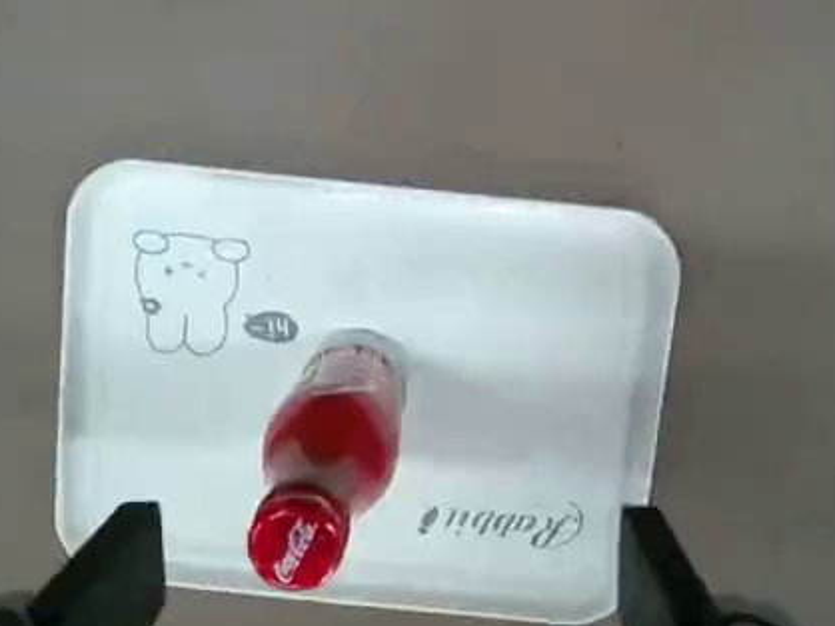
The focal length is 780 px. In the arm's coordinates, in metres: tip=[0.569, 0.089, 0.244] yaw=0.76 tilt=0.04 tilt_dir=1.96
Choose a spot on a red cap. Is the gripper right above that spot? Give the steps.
Red cap: pixel (298, 545)
Spot straight below the gripper: (421, 323)
Error right in the image ≈ -0.032 m
Error up in the image ≈ -0.035 m
Image right, in the arm's axes = (cos(yaw), sin(yaw)) = (cos(0.76), sin(0.76)) = (0.725, 0.689)
Image up, in the arm's axes = (-sin(yaw), cos(yaw)) = (-0.689, 0.725)
Move = error right × image right + error up × image up = -0.032 × (0.725, 0.689) + (-0.035) × (-0.689, 0.725) = (0.001, -0.047) m
Target = tip + move = (0.569, 0.089) + (0.001, -0.047) = (0.570, 0.042) m
Distance to move = √(0.001² + (-0.047)²) = 0.047 m
Lined up (within 0.02 m)? 0.047 ≥ 0.02, so no
